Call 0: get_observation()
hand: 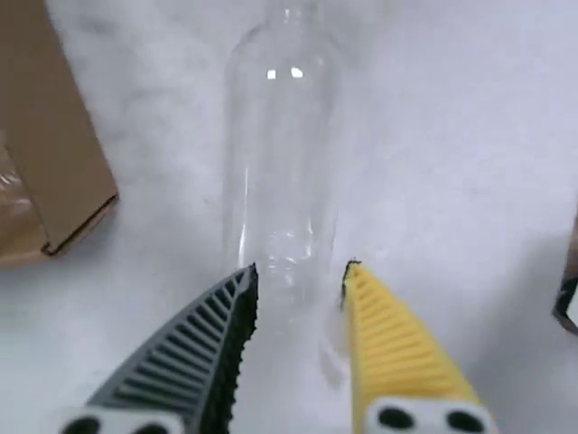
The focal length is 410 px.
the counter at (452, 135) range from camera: 6.5 in
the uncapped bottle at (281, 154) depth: 6.7 in
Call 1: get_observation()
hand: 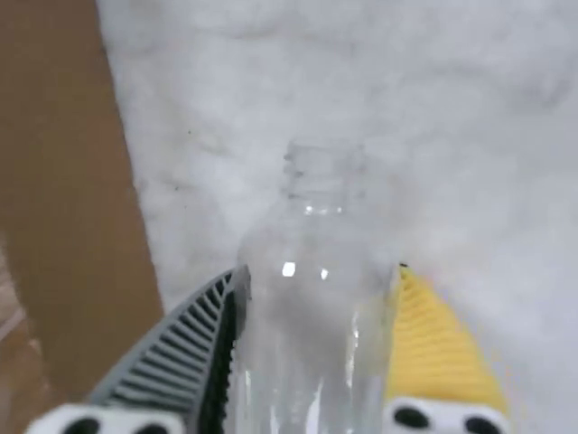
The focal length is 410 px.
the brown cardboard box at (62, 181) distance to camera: 4.9 in
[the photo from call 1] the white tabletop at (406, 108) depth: 4.6 in
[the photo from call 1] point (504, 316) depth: 5.0 in
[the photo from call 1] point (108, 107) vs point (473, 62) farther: point (108, 107)
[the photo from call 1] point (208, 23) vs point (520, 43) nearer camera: point (520, 43)
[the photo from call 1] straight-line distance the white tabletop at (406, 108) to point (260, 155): 1.9 in
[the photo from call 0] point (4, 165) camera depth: 7.0 in
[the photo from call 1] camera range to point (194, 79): 5.3 in
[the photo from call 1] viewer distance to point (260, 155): 5.3 in
